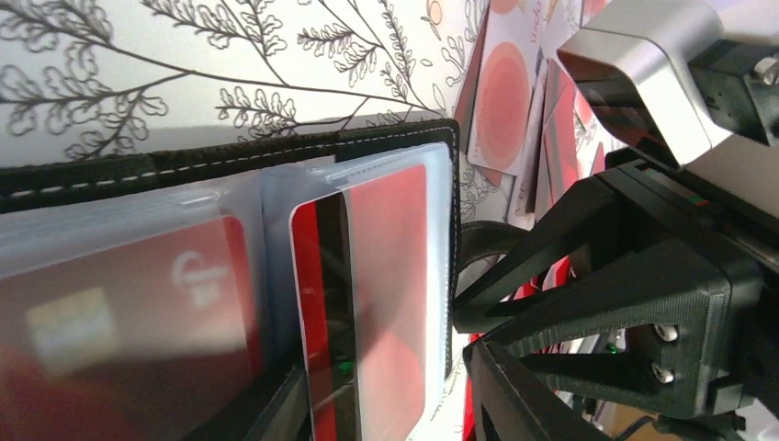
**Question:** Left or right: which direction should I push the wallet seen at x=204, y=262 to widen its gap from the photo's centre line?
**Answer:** Left

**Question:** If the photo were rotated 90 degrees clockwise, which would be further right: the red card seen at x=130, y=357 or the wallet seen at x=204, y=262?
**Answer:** The wallet

